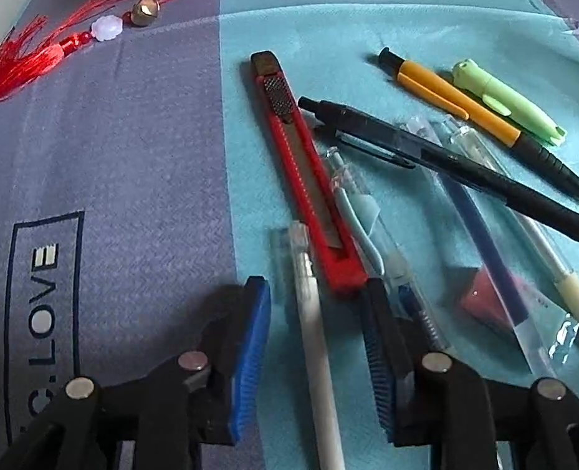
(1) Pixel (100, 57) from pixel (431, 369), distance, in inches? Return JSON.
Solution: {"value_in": 8.4}
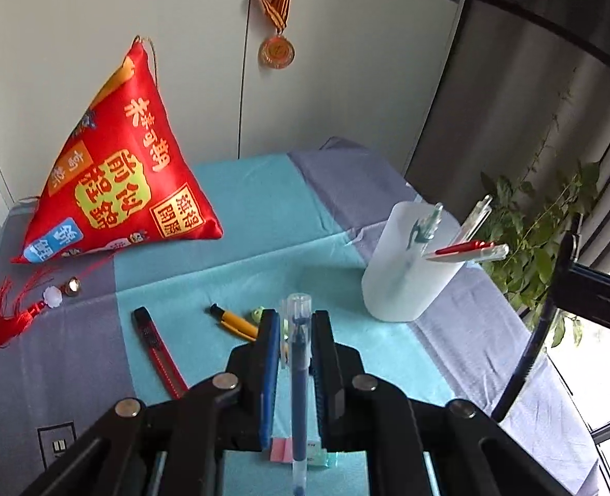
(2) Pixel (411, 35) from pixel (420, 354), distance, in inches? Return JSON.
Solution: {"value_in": 26.7}
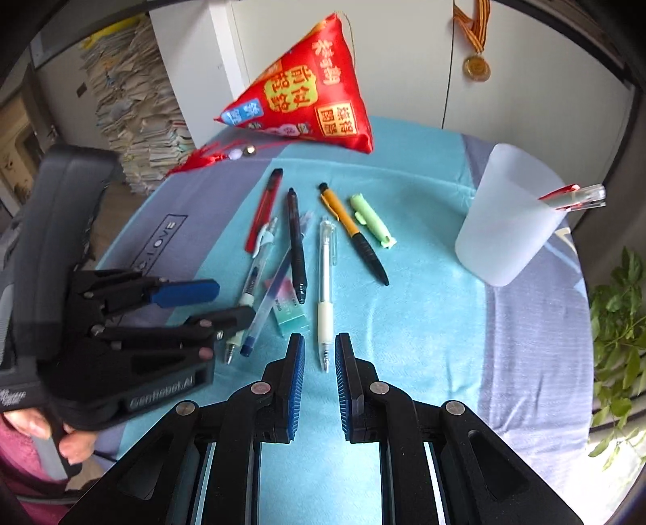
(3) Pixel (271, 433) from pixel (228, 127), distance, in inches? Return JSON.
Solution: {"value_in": 19.0}
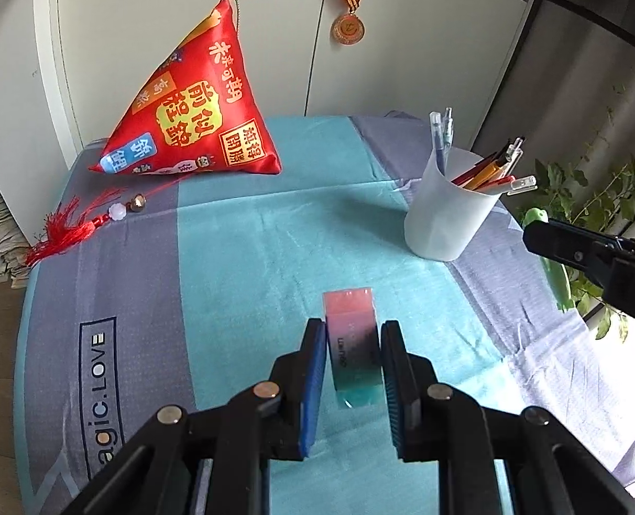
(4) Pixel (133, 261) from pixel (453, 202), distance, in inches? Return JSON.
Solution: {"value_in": 11.4}
